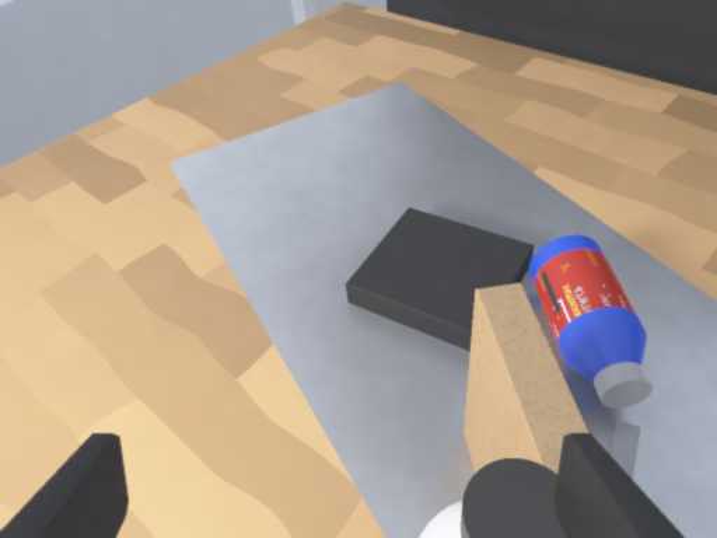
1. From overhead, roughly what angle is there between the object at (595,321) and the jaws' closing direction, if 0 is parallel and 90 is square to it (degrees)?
87
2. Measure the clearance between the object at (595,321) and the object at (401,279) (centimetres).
0.6
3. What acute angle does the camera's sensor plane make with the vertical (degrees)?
44
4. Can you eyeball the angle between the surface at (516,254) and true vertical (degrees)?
90
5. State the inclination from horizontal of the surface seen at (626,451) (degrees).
0
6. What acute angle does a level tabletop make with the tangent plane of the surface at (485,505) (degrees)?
0
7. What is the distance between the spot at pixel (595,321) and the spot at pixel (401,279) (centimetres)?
14.2
